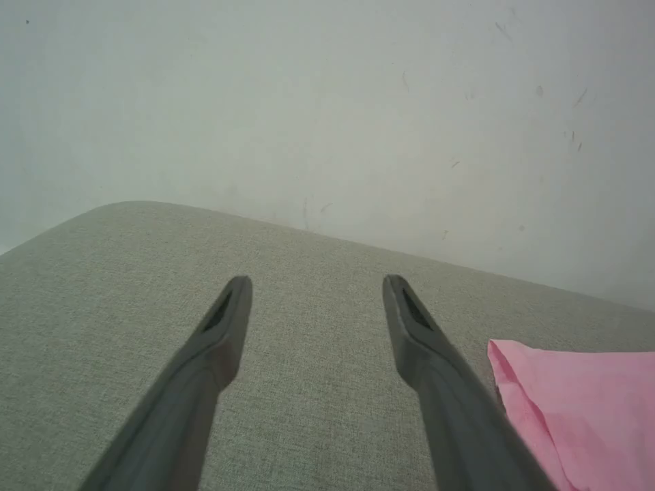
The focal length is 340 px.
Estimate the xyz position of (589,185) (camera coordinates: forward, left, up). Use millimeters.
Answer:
(542, -433, 100)

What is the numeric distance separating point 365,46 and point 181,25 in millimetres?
292

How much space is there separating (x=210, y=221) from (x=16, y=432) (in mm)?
311

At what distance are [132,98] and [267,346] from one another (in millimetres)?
546

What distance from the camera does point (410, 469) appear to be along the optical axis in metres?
0.208

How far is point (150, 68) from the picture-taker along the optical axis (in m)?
0.550

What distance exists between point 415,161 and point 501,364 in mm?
370

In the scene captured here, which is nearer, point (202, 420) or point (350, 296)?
point (202, 420)

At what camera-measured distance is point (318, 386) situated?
0.801 ft

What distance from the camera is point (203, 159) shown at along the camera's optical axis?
614mm

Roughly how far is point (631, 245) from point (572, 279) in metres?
0.111

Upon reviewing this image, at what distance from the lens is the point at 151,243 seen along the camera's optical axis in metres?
0.386

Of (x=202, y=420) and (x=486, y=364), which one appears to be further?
(x=486, y=364)

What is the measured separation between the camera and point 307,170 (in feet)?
1.960

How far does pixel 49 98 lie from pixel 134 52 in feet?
0.674

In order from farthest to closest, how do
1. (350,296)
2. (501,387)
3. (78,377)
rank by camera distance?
(350,296), (501,387), (78,377)

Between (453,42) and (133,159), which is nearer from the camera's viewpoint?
(453,42)

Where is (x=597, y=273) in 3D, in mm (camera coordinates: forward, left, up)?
(613, -501, -53)

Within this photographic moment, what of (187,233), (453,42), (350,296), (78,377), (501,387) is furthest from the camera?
(453,42)

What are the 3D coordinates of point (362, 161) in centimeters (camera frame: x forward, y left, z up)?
(57.7, -5.9, 14.4)

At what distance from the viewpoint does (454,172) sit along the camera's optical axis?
0.565 m

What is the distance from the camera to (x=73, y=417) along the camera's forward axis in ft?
0.665

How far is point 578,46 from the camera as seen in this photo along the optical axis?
1.497 feet
